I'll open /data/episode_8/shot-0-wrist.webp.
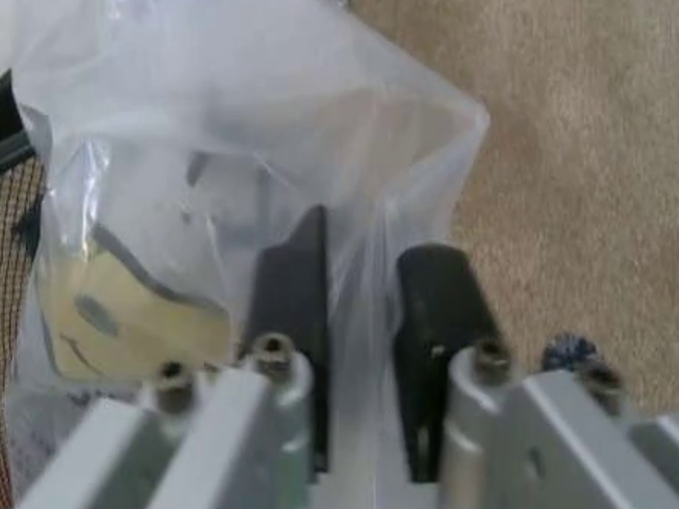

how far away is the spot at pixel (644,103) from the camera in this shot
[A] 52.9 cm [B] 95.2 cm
[A] 52.9 cm
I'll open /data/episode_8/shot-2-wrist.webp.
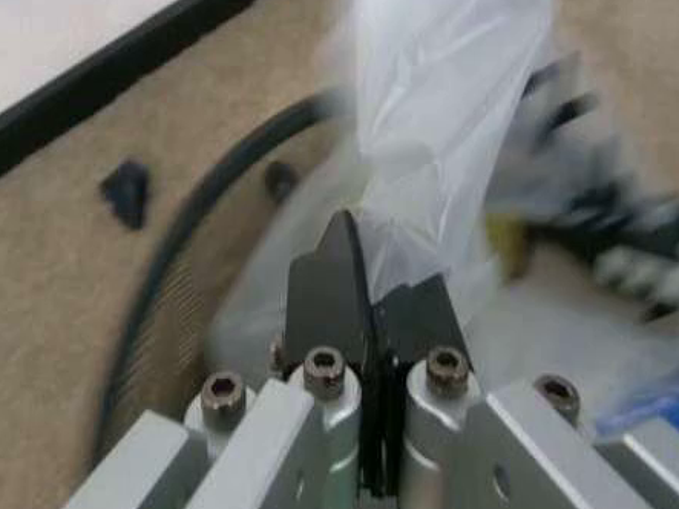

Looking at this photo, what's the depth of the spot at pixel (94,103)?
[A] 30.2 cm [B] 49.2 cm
[B] 49.2 cm
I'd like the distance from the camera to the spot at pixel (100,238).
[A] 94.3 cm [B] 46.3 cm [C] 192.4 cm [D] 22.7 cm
[B] 46.3 cm
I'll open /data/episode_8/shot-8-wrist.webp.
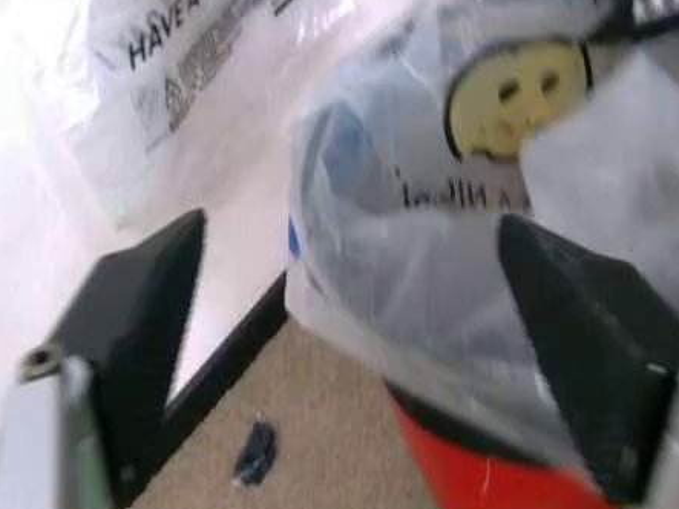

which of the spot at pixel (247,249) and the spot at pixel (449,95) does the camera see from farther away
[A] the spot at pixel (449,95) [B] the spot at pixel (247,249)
[B] the spot at pixel (247,249)
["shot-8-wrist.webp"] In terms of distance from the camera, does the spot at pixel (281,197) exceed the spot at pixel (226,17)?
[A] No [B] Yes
[B] Yes
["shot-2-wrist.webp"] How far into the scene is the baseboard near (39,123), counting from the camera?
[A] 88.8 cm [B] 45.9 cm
[B] 45.9 cm
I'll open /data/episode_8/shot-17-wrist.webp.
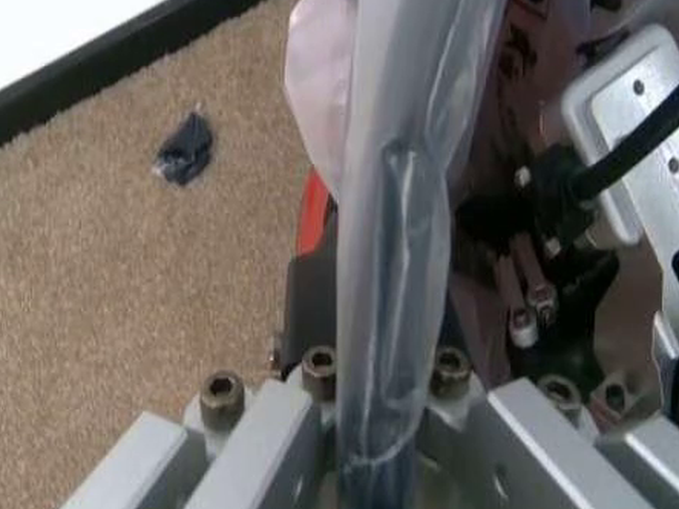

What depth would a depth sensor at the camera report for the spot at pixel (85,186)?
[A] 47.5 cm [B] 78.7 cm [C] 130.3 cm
[A] 47.5 cm
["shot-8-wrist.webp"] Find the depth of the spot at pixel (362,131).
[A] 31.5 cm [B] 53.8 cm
[A] 31.5 cm
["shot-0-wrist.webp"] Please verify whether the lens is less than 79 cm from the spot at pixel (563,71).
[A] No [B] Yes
[B] Yes
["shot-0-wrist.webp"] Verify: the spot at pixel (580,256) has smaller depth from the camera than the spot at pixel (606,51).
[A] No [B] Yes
[B] Yes
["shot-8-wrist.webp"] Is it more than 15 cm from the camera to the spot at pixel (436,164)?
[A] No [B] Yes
[B] Yes
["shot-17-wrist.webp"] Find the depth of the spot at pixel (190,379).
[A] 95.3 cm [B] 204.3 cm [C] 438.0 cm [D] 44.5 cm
[D] 44.5 cm
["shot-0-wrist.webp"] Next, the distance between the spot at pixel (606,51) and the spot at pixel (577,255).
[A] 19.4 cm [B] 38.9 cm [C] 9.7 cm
[A] 19.4 cm
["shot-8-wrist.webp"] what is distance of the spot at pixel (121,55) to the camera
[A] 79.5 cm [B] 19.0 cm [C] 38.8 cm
[C] 38.8 cm
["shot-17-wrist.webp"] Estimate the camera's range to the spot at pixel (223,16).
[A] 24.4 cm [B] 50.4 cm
[B] 50.4 cm
